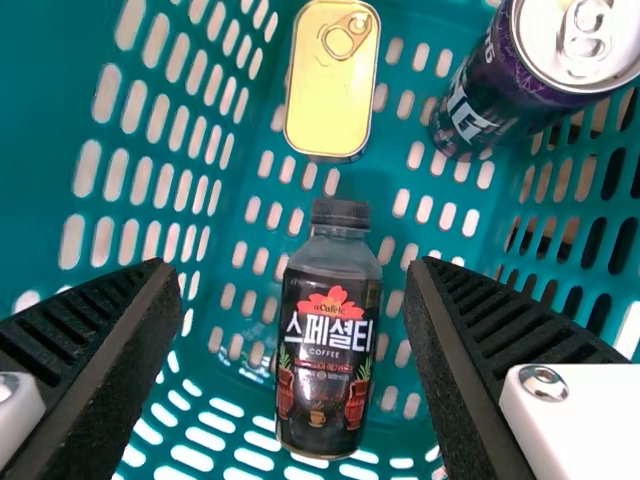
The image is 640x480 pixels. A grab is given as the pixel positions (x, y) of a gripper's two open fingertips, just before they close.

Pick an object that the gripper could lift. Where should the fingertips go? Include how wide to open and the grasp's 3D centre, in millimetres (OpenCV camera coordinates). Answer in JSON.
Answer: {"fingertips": [[267, 312], [394, 329]], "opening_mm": 87, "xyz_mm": [7, 59, 264]}

